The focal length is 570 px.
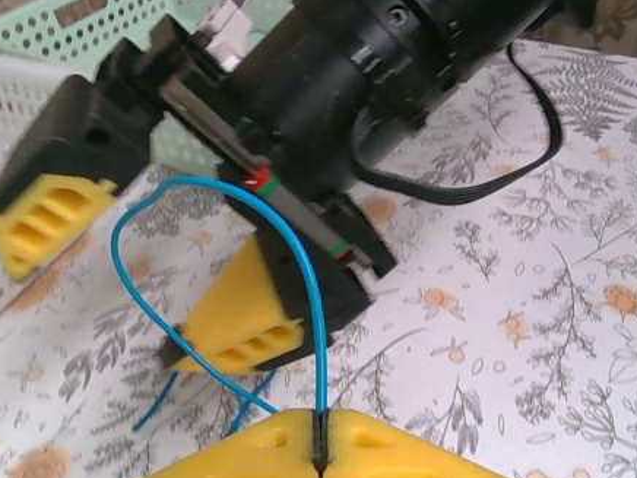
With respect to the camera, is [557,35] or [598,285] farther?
[557,35]

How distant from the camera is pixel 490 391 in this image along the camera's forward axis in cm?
29.4

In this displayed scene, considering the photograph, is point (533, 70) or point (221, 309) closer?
point (221, 309)

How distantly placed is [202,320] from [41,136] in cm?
9.9

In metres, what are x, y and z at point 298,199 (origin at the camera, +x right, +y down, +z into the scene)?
(-0.006, -0.012, 0.173)

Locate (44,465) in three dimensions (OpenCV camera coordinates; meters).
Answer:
(-0.137, 0.113, 0.280)

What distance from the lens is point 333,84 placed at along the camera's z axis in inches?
6.39

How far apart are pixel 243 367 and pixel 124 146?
106mm

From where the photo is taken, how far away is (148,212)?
41.9 centimetres

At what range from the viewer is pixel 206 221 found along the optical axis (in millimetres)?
408

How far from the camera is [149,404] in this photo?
0.302 meters

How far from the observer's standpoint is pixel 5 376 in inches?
12.65

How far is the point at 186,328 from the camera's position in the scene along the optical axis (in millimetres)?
231

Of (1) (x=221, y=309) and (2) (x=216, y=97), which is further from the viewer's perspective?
(1) (x=221, y=309)

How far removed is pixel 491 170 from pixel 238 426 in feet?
0.863

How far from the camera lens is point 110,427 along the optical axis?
0.293 metres

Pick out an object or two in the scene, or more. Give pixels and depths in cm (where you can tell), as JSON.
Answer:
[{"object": "blue cable", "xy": [116, 252]}, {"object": "table", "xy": [596, 259], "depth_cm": 35.3}]

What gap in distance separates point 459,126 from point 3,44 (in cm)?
42.0
